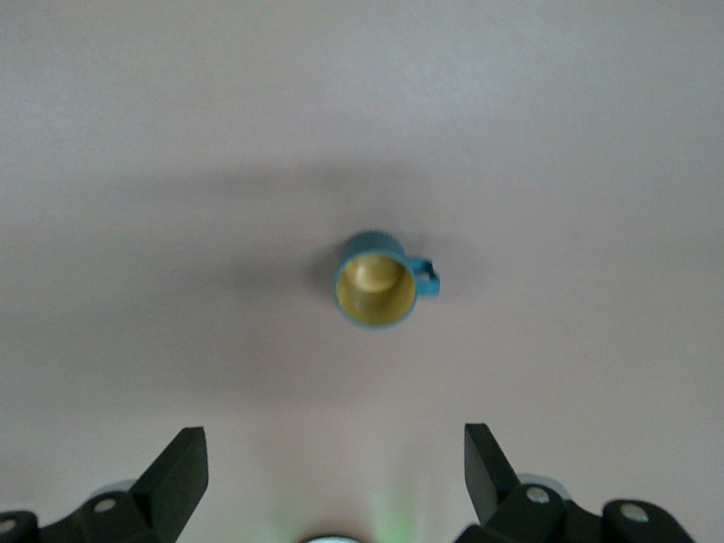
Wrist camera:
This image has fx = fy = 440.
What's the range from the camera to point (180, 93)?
460 mm
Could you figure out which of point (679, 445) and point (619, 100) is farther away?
point (679, 445)
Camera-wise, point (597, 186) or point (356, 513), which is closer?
point (597, 186)
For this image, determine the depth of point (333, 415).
592 mm
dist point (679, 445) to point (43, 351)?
863 mm
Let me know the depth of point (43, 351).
568 mm
